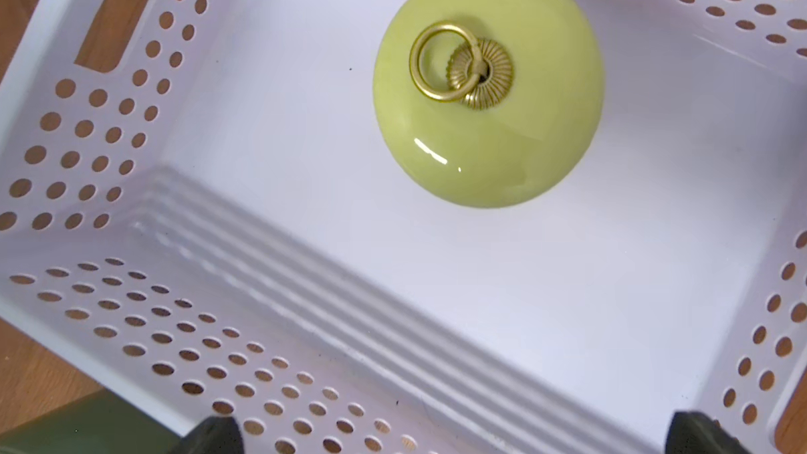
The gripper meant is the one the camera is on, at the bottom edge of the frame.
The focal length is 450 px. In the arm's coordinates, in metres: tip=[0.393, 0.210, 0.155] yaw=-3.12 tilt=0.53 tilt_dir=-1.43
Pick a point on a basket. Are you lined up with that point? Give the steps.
Basket: pixel (448, 362)
Where the gripper would land: (480, 311)
Error right in the picture ~ -0.017 m
Error up in the picture ~ -0.026 m
Picture right, in the arm's axes = (cos(yaw), sin(yaw)) = (cos(-3.12), sin(-3.12)) = (-1.000, -0.022)
Picture up, in the arm's axes = (-sin(yaw), cos(yaw)) = (0.022, -1.000)
Move = error right * picture right + error up * picture up = -0.017 * (-1.000, -0.022) + (-0.026) * (0.022, -1.000) = (0.016, 0.026) m
Goal = tip + move = (0.393, 0.210) + (0.016, 0.026) = (0.409, 0.236) m
Length of the move = sqrt(0.016**2 + 0.026**2) = 0.031 m
Lined up (within 0.02 m)? 0.031 >= 0.02, so no
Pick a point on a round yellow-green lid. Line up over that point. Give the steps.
Round yellow-green lid: pixel (489, 148)
Where the gripper would land: (480, 311)
Error right in the picture ~ 0.005 m
Error up in the picture ~ 0.066 m
Picture right, in the arm's axes = (cos(yaw), sin(yaw)) = (cos(-3.12), sin(-3.12)) = (-1.000, -0.022)
Picture up, in the arm's axes = (-sin(yaw), cos(yaw)) = (0.022, -1.000)
Move = error right * picture right + error up * picture up = 0.005 * (-1.000, -0.022) + 0.066 * (0.022, -1.000) = (-0.004, -0.066) m
Goal = tip + move = (0.393, 0.210) + (-0.004, -0.066) = (0.389, 0.144) m
Length of the move = sqrt((-0.004)**2 + (-0.066)**2) = 0.066 m
Lined up before moving (within 0.02 m)? 0.066 >= 0.02, so no
